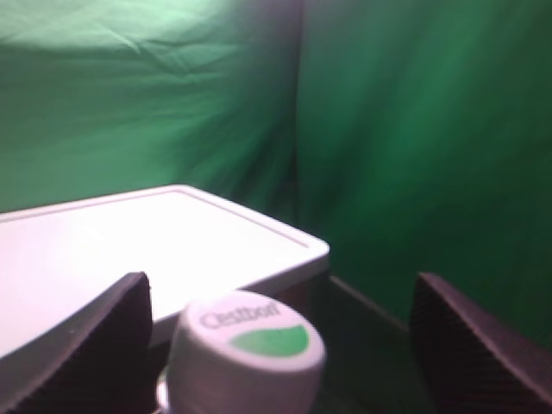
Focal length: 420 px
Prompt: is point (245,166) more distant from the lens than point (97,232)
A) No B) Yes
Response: B)

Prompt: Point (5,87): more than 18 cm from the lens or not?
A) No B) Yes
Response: B)

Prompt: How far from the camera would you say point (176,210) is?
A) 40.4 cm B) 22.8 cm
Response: A)

